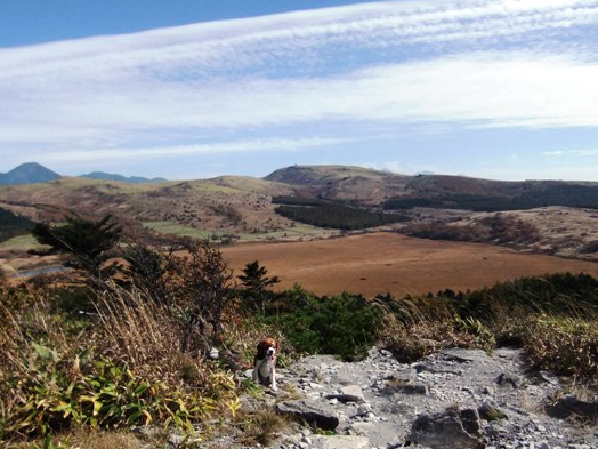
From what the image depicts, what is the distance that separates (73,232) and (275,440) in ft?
60.9

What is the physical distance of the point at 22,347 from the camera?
542 cm

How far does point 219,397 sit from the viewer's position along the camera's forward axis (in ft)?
17.8

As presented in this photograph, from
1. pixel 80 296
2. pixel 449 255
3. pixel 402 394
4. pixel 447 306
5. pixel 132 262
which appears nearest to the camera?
pixel 402 394

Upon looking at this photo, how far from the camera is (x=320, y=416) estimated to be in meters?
5.19

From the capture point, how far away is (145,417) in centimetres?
488

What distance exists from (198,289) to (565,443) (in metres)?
4.67

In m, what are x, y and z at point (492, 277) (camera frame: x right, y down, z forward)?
(16.18, 4.40, 41.41)

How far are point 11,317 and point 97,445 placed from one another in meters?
2.01

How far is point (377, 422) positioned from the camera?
214 inches

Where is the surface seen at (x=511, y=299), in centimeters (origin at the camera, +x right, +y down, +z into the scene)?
(467, 166, 1086)

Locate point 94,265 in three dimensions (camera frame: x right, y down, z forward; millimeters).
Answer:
(-2897, 583, 7296)

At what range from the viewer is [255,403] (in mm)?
5516

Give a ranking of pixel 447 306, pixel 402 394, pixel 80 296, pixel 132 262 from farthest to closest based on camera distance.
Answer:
pixel 80 296, pixel 447 306, pixel 132 262, pixel 402 394

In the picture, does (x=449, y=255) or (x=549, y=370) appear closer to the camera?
(x=549, y=370)

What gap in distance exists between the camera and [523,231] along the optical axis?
215 feet

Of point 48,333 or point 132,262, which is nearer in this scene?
point 48,333

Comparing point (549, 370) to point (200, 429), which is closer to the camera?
point (200, 429)

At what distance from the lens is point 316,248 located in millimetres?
70840

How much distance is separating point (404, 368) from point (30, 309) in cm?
507

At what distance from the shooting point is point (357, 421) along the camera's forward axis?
17.9ft

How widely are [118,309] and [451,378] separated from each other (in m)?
4.26

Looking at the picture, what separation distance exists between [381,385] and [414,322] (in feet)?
7.94
